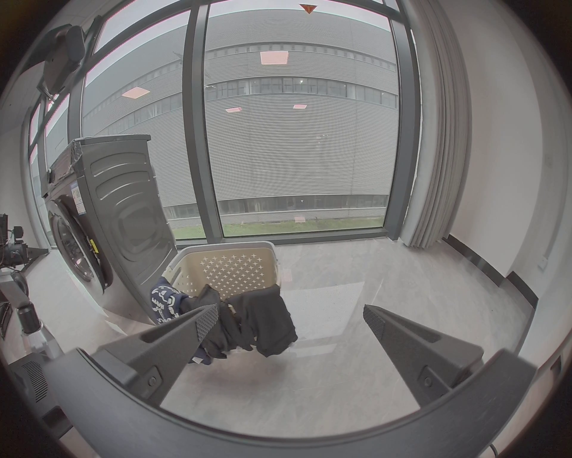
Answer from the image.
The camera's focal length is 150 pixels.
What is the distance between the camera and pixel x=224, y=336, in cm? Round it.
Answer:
about 36 centimeters
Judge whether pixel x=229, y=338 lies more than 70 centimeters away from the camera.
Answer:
no
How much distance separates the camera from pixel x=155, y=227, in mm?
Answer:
about 605 millimeters
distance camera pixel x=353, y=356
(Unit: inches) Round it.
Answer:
about 18 inches
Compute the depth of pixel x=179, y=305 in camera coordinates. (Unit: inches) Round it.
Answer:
about 13 inches
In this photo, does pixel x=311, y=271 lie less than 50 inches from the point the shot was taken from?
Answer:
yes
